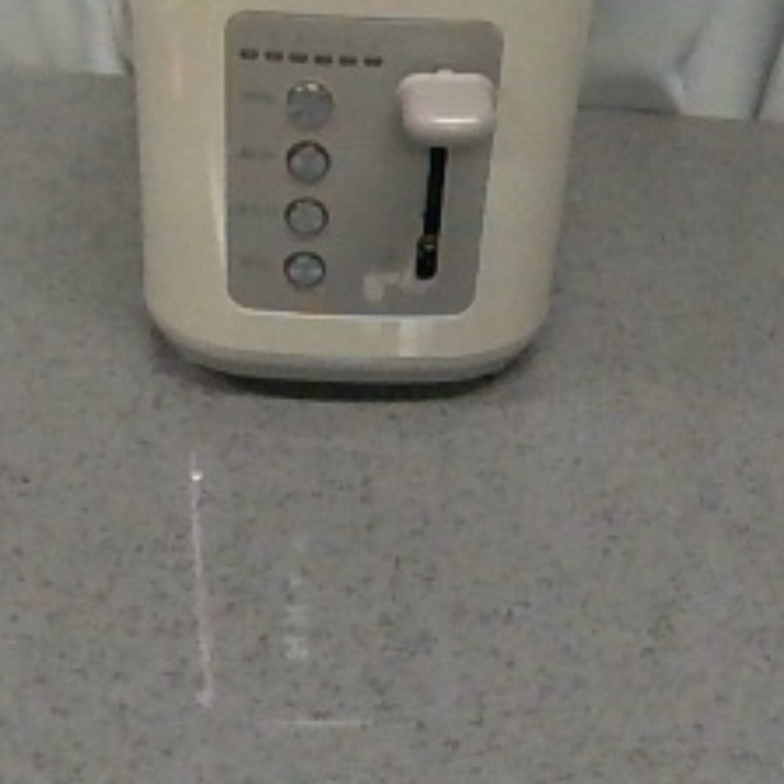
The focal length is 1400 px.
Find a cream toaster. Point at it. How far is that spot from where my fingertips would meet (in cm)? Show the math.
Where the fingertips would meet: pixel (535, 519), depth ≈ 10.2 cm
Cream toaster: pixel (306, 236), depth ≈ 46.0 cm
Forward = object depth − fingertip depth = 46.0 − 10.2 = 35.8 cm
Right of the fingertips ≈ -3.9 cm
Down from the fingertips ≈ -2.8 cm
Distance = √(forward² + right² + down²) = √(35.8² + (-3.9)² + (-2.8)²) = 36.1 cm
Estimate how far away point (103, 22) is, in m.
0.721
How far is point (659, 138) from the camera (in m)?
0.709
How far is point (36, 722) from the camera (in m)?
0.386
